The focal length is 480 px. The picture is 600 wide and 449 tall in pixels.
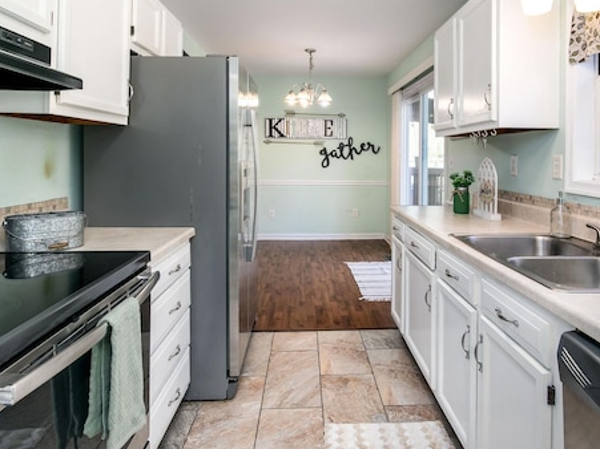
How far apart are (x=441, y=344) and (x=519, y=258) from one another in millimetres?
572

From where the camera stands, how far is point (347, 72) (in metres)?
6.72

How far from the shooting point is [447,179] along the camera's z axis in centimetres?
436

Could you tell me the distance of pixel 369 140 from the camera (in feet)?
23.7

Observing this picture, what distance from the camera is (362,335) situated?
130 inches

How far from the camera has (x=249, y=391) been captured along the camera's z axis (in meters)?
2.53

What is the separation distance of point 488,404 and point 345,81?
245 inches

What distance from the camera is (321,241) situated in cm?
719

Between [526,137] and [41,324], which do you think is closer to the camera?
[41,324]

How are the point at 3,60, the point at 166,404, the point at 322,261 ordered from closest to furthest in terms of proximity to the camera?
the point at 3,60 → the point at 166,404 → the point at 322,261

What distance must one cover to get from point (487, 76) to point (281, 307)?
243 cm

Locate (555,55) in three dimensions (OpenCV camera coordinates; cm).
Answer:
(120, -80, 223)

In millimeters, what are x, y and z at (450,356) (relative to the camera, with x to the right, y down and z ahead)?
(620, 545, 1959)

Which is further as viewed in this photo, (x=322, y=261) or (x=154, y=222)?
(x=322, y=261)

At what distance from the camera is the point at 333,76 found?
7.03 m

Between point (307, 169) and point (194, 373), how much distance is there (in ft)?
16.7

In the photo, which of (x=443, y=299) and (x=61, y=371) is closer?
(x=61, y=371)

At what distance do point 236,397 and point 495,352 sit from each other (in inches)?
56.0

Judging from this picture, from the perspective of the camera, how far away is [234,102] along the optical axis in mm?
2322

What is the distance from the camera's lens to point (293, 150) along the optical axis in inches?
283

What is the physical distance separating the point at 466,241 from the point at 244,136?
1250 mm

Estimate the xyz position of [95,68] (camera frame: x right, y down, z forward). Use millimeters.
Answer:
(-787, -602, 1894)

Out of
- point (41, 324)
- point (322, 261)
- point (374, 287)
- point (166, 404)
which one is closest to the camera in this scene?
point (41, 324)
